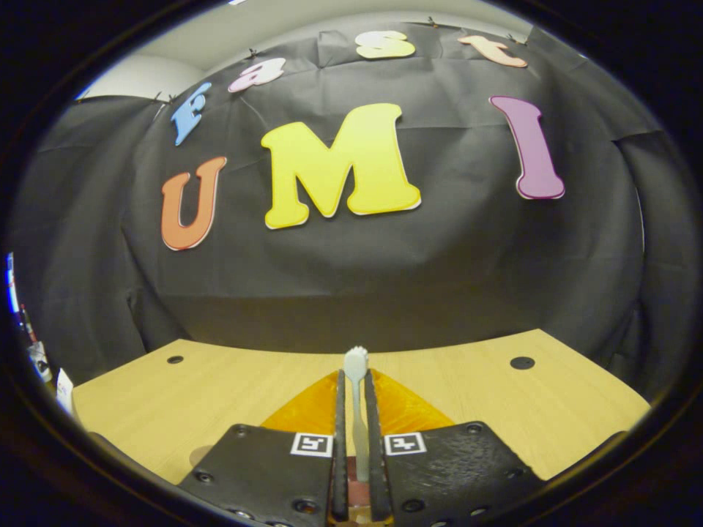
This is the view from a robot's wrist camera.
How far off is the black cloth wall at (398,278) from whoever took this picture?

Looks like 18.1 in.

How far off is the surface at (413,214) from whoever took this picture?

Looks like 17.6 in.

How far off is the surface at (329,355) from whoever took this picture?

Looks like 20.1 in.

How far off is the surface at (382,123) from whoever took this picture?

Looks like 17.7 in.

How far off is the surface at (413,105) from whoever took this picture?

Looks like 16.9 in.

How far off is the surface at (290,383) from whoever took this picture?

Looks like 15.5 in.

